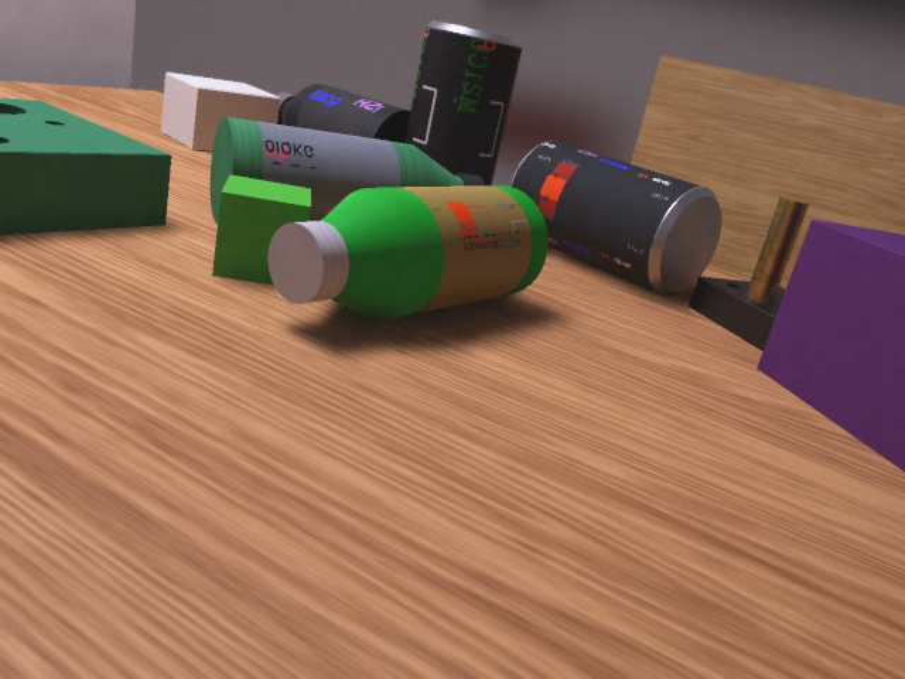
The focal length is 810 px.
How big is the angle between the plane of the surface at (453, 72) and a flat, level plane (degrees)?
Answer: 90
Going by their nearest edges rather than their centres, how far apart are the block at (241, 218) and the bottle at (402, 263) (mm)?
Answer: 9
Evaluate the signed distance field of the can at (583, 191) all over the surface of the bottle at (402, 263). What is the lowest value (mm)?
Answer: 89
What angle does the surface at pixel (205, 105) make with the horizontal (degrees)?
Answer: 90
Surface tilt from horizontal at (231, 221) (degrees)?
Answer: 90
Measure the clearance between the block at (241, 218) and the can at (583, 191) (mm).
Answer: 175
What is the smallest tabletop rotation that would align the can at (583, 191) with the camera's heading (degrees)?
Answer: 46
